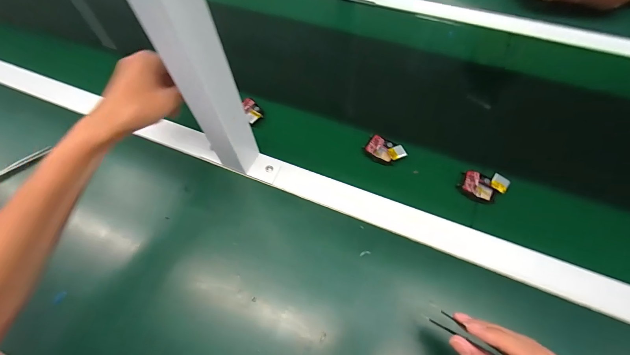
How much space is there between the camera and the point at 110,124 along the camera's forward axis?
12.49 inches

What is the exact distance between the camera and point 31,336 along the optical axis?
35.0cm

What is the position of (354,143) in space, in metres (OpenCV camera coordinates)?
(0.067, -0.057, 0.530)

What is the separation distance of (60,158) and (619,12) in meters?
0.886

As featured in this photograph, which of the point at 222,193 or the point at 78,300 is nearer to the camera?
the point at 78,300

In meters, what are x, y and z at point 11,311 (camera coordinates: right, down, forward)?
(-0.272, 0.120, 0.281)

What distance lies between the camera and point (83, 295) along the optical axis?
40.4 cm

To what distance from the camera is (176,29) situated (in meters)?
0.250

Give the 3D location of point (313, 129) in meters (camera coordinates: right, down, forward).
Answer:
(-0.003, -0.080, 0.533)

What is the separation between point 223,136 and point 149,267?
30.4 centimetres

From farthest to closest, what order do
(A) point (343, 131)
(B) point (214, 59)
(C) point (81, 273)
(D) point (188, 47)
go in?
(A) point (343, 131) > (C) point (81, 273) > (B) point (214, 59) > (D) point (188, 47)

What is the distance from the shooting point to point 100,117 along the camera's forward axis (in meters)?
0.318

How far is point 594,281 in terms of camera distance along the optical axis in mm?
452

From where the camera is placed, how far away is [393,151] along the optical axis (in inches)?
16.95

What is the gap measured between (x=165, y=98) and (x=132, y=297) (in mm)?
335

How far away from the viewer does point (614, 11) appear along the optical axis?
57.5 cm

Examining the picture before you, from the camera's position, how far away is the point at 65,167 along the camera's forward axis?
297 millimetres

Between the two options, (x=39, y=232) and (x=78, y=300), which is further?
(x=78, y=300)

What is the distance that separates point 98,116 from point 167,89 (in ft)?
0.255

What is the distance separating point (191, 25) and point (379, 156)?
285mm

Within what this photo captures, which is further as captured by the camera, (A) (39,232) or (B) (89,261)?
(B) (89,261)

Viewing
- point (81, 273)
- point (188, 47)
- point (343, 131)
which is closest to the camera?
point (188, 47)

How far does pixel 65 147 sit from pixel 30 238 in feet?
0.286
